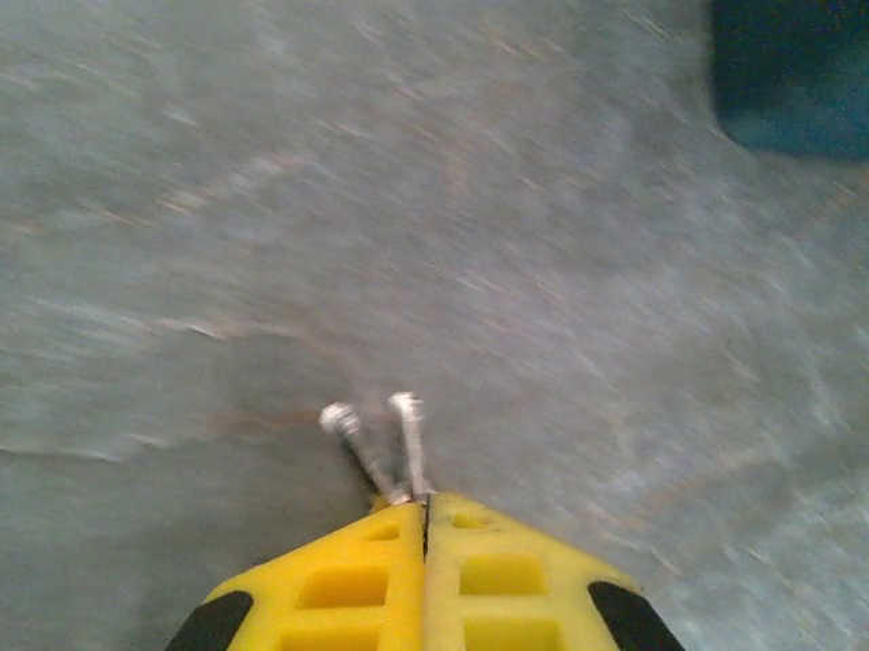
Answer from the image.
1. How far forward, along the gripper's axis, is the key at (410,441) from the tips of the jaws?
0.018 metres more.
